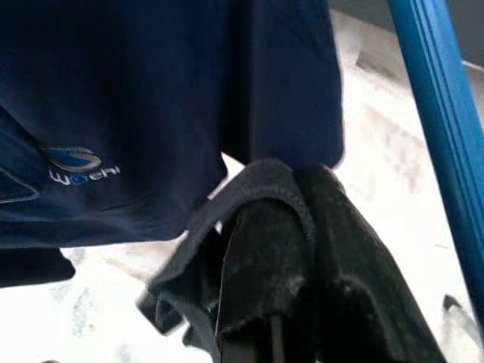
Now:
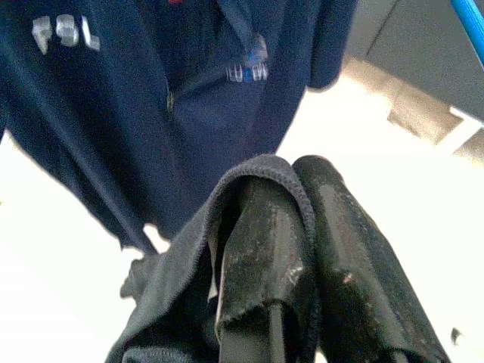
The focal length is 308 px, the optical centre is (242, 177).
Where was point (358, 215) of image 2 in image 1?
on the gripper
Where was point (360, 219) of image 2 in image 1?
on the gripper
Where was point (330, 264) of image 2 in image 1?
on the gripper
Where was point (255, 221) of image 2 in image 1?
on the gripper
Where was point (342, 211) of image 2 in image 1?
on the gripper
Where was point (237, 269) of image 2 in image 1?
on the gripper
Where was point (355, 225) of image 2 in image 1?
on the gripper
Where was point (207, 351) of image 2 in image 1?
on the gripper
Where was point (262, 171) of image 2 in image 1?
moved
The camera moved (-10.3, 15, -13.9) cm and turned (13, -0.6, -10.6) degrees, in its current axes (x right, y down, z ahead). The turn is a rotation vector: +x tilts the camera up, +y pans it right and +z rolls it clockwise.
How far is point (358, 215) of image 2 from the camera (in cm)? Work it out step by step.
Match in image 1: it moves with the camera, so can't triangulate
Depth ~ 6.4 cm
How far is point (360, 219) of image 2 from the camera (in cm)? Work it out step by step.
Match in image 1: it moves with the camera, so can't triangulate
Depth ~ 6.3 cm
